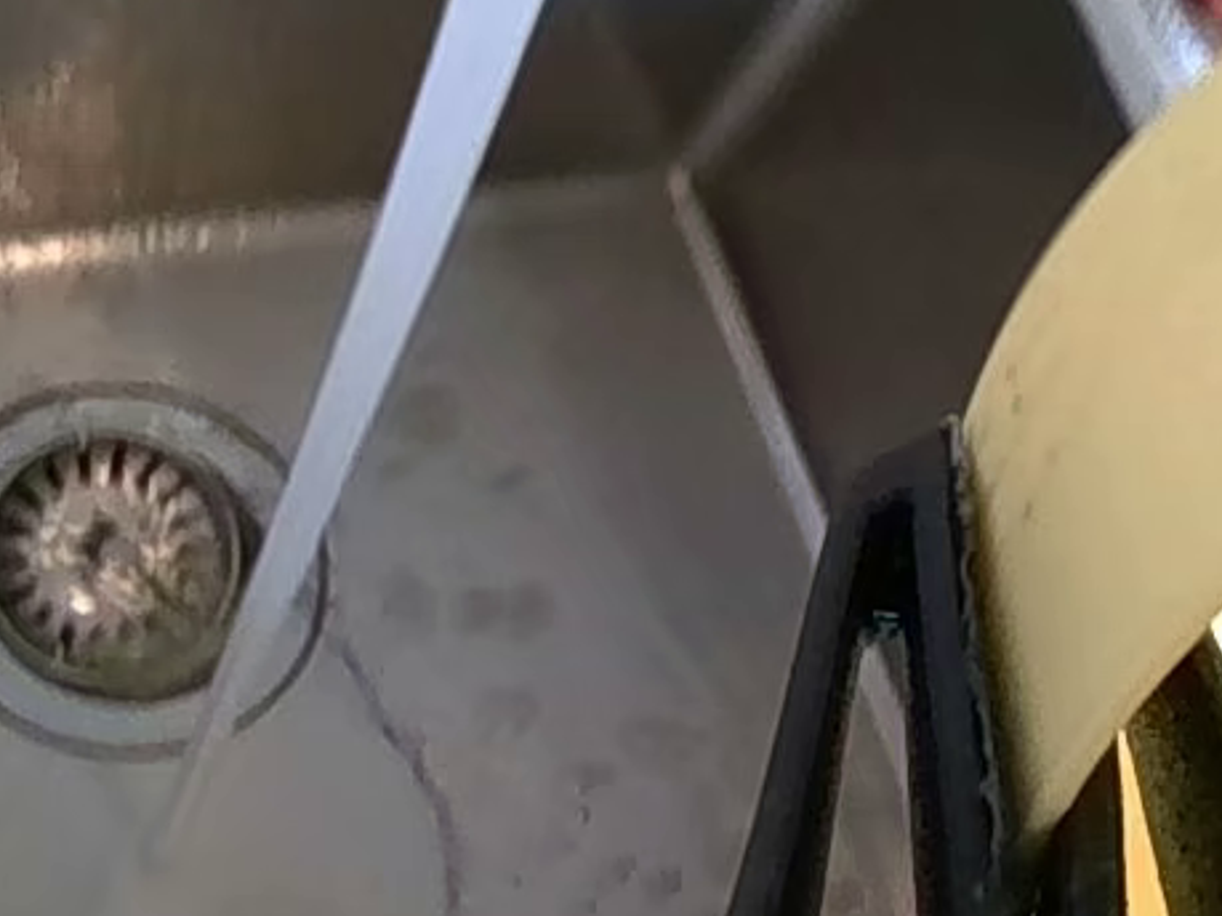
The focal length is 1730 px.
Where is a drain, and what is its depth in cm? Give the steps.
Location: (94, 507)
Edges: (22, 730), (139, 387)
Apparent size = √((139 − 22)² + (730 − 387)²) = 362 px
Actual size ≈ 11.1 cm
Depth = focal length × actual size / apparent size = 1730 × 11.1 / 362 = 53.0 cm
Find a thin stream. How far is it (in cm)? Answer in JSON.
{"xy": [472, 49], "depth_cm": 23.1}
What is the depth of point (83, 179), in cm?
50.1
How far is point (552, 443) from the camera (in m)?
0.581
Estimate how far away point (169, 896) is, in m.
0.484
